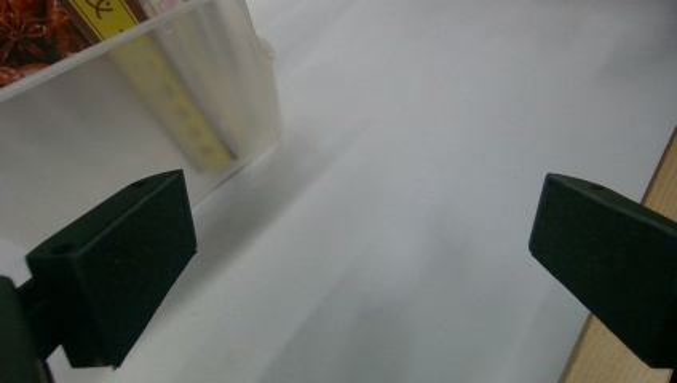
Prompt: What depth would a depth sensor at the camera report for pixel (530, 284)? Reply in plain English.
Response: Approximately 5.5 in.

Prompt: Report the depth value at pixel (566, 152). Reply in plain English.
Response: It's 7.1 in away.

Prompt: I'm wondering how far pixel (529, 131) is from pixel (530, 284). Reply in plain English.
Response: Around 3.6 in, point to point.

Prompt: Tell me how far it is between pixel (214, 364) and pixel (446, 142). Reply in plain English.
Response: It's about 6.1 in.

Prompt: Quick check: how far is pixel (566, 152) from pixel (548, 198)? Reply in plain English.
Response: Straight line: 4.7 in.

